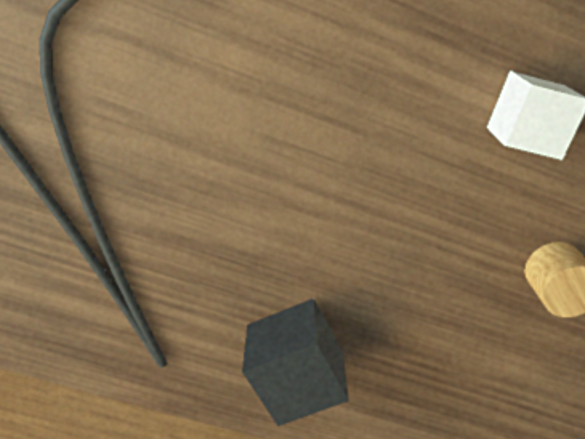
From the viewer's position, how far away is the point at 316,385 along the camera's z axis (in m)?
0.298

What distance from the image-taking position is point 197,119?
0.281 m

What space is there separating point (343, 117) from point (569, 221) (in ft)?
0.426

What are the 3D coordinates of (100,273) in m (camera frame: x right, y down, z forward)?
(-0.100, 0.028, 0.310)

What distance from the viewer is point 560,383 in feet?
1.150

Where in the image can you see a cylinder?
(564, 279)

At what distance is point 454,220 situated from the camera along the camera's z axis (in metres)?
0.304

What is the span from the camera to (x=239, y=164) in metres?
0.291

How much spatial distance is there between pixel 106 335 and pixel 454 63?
23.2 cm

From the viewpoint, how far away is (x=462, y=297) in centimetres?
32.4

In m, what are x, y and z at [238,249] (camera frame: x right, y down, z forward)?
(-0.028, 0.016, 0.311)

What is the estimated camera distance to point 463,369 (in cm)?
34.6

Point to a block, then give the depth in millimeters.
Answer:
(295, 362), 292 millimeters

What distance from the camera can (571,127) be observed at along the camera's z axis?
10.07 inches
